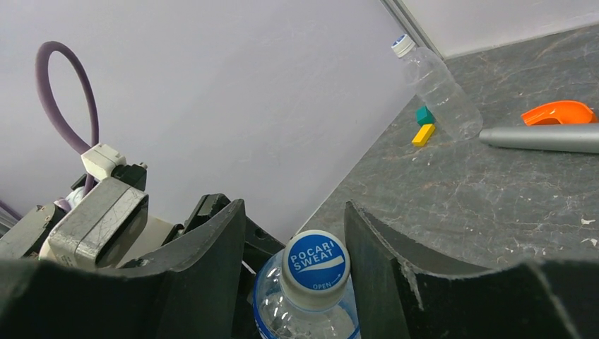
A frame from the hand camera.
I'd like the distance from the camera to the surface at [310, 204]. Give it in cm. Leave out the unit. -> 85.2
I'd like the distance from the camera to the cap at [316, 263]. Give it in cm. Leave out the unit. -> 13.0
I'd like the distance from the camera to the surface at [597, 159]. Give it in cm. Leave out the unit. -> 35.1
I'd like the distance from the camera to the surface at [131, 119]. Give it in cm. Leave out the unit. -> 68.6
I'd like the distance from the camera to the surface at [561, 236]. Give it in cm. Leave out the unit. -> 32.4
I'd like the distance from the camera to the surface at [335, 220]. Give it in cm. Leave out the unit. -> 67.7
